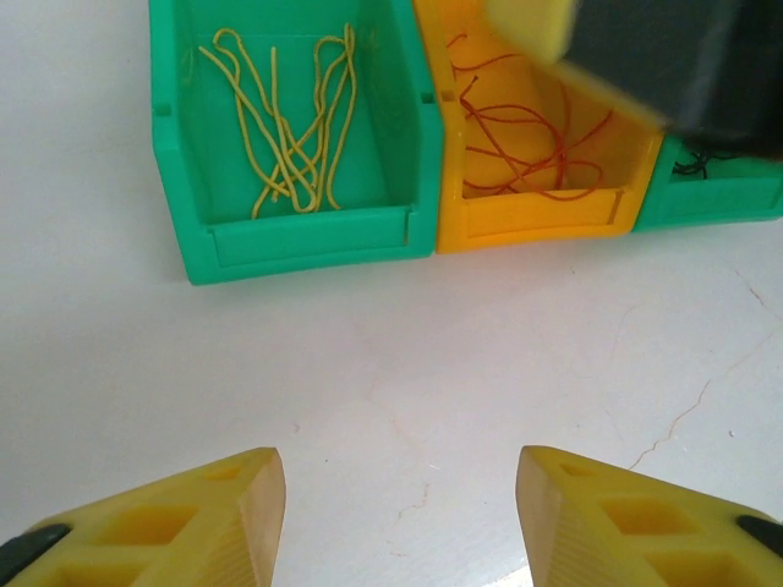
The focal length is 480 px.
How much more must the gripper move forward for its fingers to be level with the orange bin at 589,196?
7.3 inches

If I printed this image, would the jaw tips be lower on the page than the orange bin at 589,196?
Yes

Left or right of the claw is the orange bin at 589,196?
Right

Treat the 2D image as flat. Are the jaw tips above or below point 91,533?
Above

